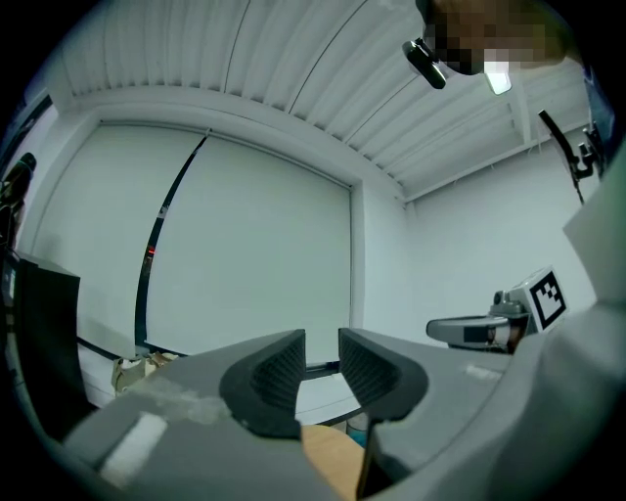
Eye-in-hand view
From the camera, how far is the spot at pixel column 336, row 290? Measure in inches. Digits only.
53
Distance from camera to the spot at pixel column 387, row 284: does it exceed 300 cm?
no
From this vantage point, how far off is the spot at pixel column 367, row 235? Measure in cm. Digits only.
144
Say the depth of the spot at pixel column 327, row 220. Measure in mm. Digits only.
1451
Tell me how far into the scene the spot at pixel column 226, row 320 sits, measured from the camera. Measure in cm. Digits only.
90
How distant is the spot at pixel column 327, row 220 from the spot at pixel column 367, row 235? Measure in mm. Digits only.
433
